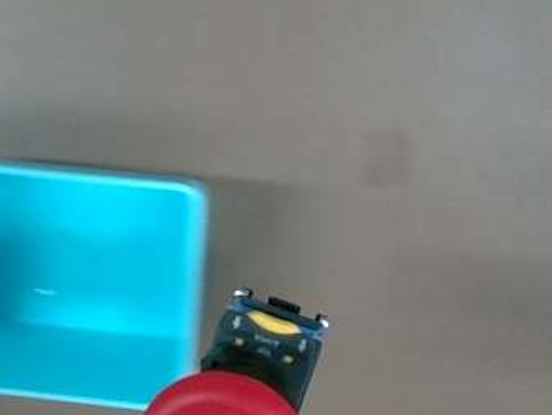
Operator: What is the distance between the camera and pixel (92, 226) (millimetres)? Leave out the unit.
Robot: 352
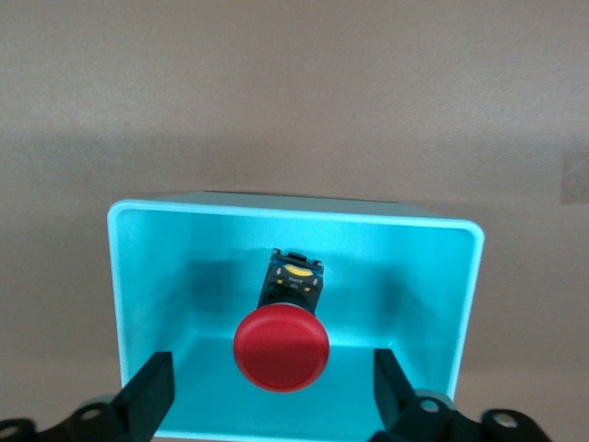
Operator: What is the distance between the camera and the cyan bin near (148, 277) (millimetres)? Leave out the unit.
Robot: 165
